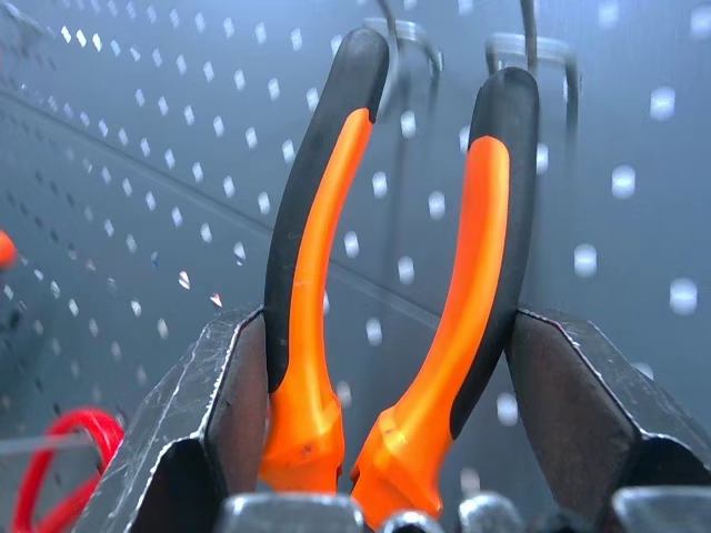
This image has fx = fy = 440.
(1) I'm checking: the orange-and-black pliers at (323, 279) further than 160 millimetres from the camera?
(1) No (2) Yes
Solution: 1
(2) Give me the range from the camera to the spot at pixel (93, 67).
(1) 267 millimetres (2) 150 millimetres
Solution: 1
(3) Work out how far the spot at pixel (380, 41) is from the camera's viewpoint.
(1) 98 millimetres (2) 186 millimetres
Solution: 1
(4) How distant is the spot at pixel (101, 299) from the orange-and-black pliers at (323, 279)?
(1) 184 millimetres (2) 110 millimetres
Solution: 1
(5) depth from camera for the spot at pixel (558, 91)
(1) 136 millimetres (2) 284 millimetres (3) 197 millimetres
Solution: 1
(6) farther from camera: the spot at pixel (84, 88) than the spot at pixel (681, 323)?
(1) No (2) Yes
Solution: 2
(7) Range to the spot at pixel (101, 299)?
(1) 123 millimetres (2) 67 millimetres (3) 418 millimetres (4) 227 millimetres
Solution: 4
